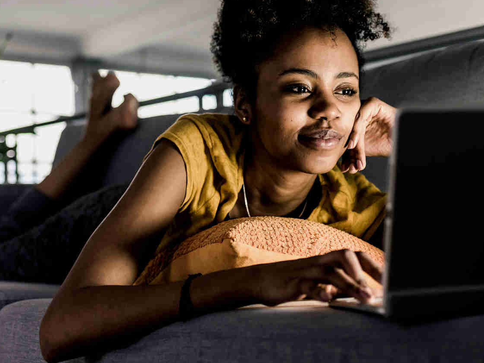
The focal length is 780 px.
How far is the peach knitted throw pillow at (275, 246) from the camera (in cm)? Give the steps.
Endpoints: (139, 274), (384, 256)
Physical size ≈ 29.9 cm
Apparent size = √((384 - 139)² + (274 - 256)²) = 246 px
Depth = focal length × physical size / apparent size = 780 × 29.9 / 246 = 94.8 cm
